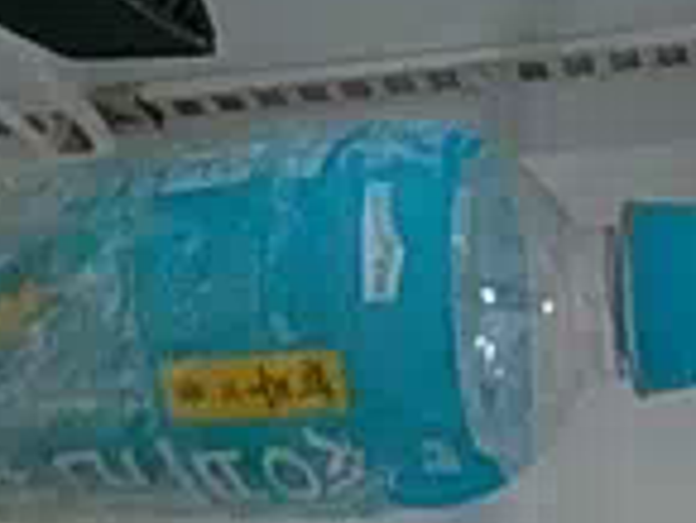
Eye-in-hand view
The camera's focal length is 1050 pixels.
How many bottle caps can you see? There is one bottle cap in view.
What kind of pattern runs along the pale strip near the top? It has a row of small dark squarish marks.
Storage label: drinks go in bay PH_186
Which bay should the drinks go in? Bay PH_186
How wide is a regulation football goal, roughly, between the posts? About 7.32 metres
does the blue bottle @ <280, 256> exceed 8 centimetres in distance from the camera yep
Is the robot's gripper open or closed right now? Can't tell from this view
